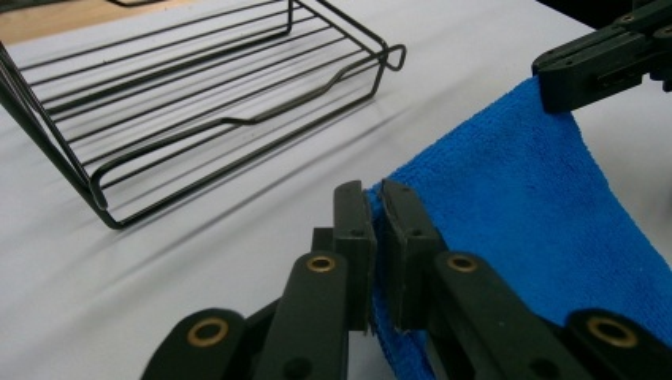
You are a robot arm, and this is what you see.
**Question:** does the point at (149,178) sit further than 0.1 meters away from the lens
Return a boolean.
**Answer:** true

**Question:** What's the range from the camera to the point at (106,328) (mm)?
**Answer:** 149

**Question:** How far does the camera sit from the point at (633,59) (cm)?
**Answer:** 14.6

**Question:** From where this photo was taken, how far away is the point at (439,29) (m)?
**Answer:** 0.355

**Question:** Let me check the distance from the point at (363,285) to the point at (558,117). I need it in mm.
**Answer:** 144

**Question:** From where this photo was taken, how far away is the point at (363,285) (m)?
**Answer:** 0.081

